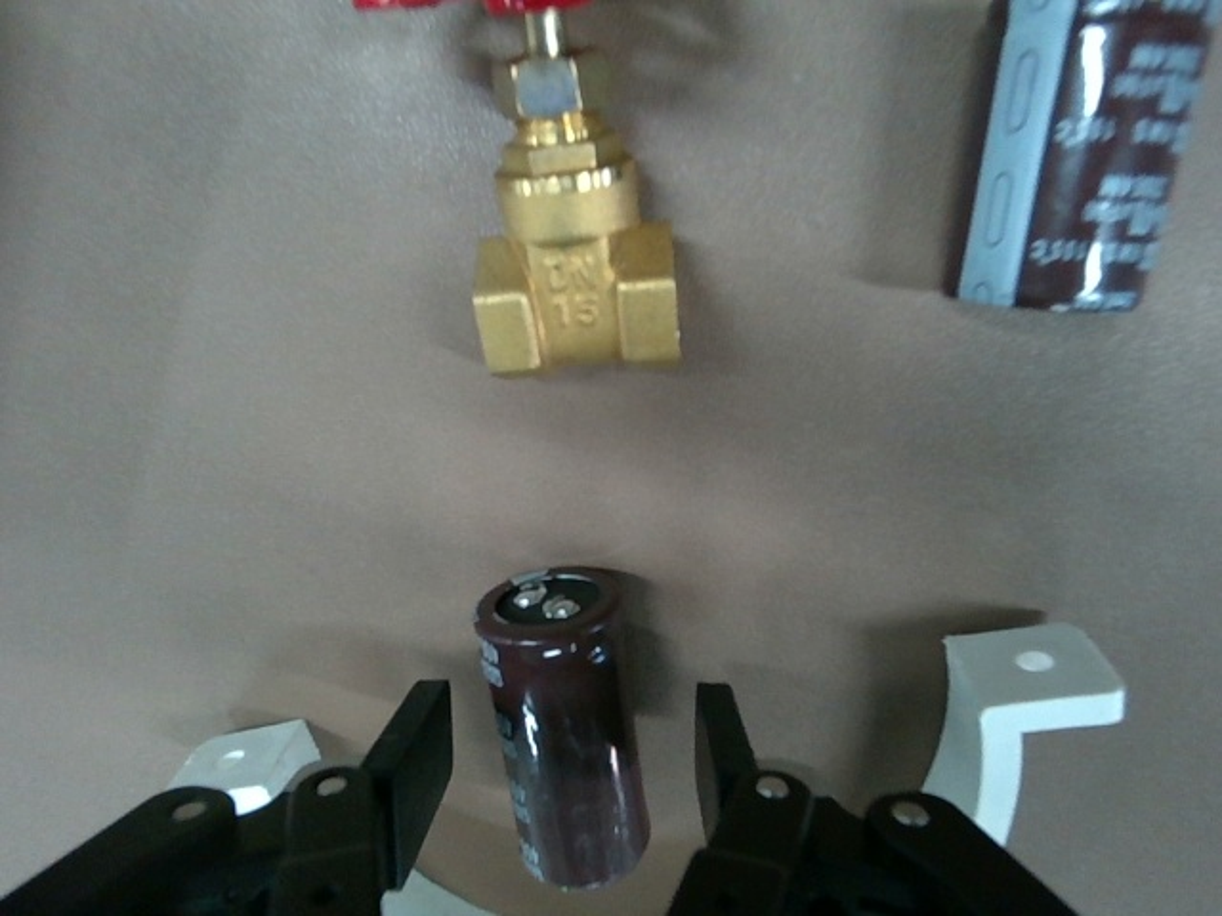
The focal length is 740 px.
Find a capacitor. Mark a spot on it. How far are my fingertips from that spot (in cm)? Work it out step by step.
Where the fingertips would meet: pixel (570, 745), depth ≈ 16.4 cm
Capacitor: pixel (548, 624), depth ≈ 14.0 cm
Forward = object depth - fingertip depth = 14.0 - 16.4 = -2.4 cm
Right of the fingertips ≈ -0.3 cm
Down from the fingertips ≈ -3.2 cm
Distance = √(forward² + right² + down²) = √((-2.4)² + (-0.3)² + (-3.2)²) = 4.0 cm
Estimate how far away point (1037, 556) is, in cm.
15.3
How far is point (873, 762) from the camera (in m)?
0.171
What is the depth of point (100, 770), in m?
0.192
